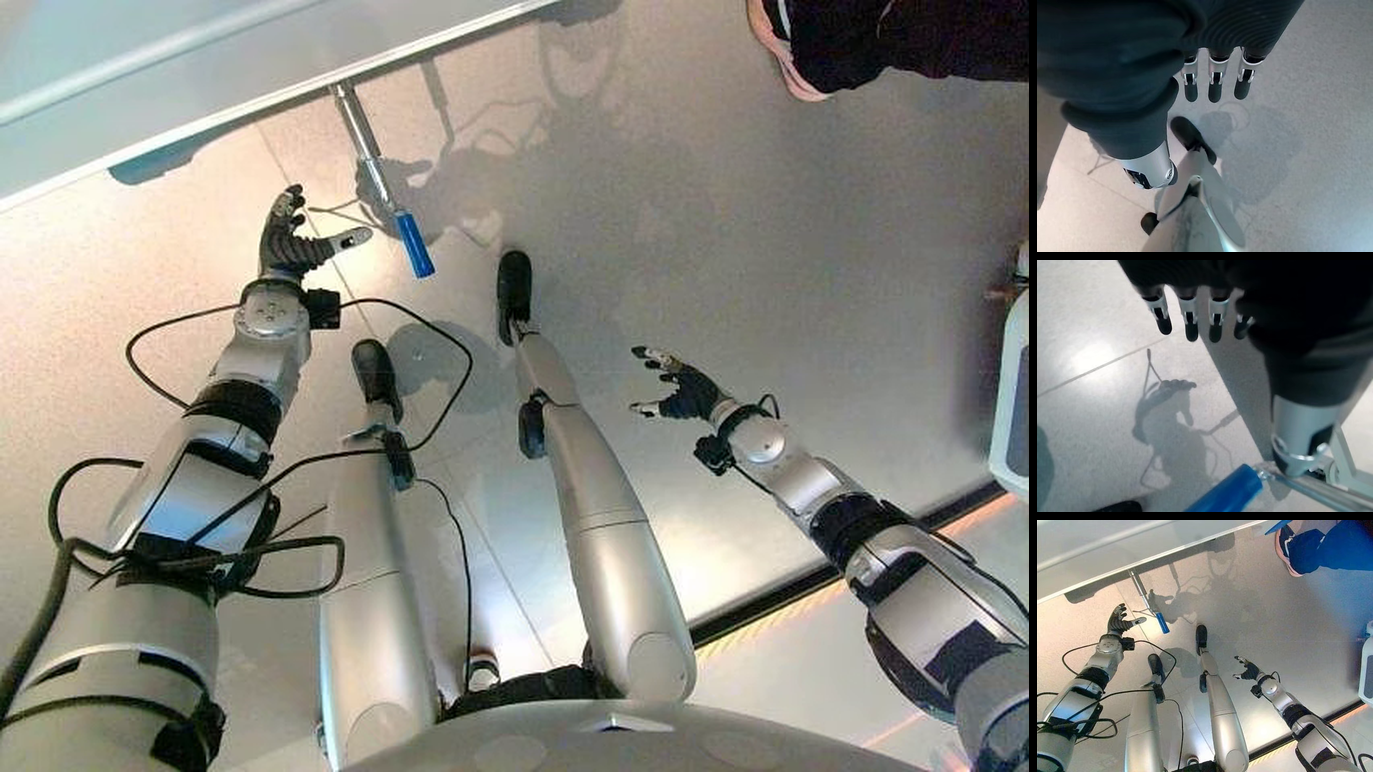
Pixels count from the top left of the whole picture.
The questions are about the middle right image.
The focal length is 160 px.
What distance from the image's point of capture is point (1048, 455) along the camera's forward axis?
0.34 metres

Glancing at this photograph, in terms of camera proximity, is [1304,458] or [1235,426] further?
[1235,426]

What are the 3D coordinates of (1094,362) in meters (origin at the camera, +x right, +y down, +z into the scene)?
(-0.276, -0.079, 0.396)

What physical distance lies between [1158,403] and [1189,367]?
0.14 metres

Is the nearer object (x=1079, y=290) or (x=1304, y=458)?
(x=1304, y=458)

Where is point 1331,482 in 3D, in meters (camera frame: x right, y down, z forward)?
(0.354, 0.250, 0.466)

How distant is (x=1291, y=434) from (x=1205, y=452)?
433mm

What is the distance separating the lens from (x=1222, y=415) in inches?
20.25

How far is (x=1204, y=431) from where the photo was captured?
0.48 meters

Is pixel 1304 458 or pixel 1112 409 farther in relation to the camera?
pixel 1112 409

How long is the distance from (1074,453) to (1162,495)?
0.23 m

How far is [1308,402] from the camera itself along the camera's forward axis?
6.4 cm

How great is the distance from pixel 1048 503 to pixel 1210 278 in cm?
50.6

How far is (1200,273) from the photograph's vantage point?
0.218 feet

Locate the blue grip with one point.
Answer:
(1225, 493)

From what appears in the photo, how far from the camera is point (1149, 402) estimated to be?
0.43 metres

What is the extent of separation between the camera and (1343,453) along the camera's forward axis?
0.44 meters

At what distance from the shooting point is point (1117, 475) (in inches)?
15.19
